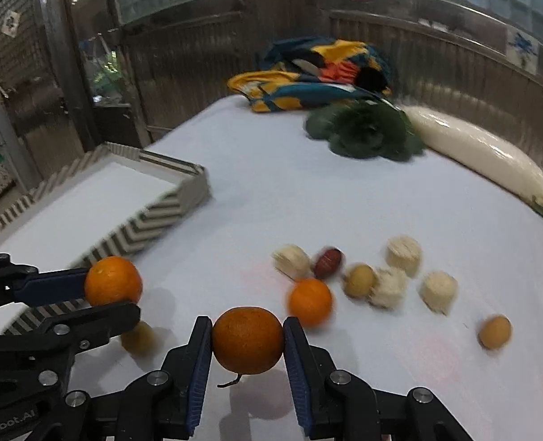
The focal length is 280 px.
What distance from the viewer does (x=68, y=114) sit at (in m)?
1.413

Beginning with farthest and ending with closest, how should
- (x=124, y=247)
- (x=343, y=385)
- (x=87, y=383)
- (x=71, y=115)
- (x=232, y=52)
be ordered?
(x=71, y=115)
(x=232, y=52)
(x=124, y=247)
(x=87, y=383)
(x=343, y=385)

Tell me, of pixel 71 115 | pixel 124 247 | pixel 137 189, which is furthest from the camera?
pixel 71 115

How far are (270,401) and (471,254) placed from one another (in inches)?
8.95

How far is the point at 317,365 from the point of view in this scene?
0.274 ft

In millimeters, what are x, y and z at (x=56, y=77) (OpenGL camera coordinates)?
(-1349, 1017, -1220)

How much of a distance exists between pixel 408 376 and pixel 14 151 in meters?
2.994

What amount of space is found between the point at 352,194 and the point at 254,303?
0.164 m

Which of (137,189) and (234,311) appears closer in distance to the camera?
(234,311)

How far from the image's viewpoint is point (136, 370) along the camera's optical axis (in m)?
0.148

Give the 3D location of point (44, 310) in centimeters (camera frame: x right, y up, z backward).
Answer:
(-16.8, -6.2, -14.5)

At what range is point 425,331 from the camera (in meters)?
0.166

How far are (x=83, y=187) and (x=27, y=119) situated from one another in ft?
7.185

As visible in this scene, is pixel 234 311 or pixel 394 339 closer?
pixel 234 311

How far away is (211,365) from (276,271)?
0.287 ft

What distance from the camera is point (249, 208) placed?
0.273 m

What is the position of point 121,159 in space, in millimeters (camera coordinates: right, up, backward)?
(-217, 97, -361)

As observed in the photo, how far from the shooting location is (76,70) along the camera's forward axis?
131.3cm

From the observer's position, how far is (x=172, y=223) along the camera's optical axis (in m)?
0.253

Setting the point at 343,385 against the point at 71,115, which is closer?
the point at 343,385

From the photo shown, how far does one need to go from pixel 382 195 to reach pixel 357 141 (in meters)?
0.113

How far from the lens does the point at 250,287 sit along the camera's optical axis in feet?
0.660

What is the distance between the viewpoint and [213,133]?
0.433 m
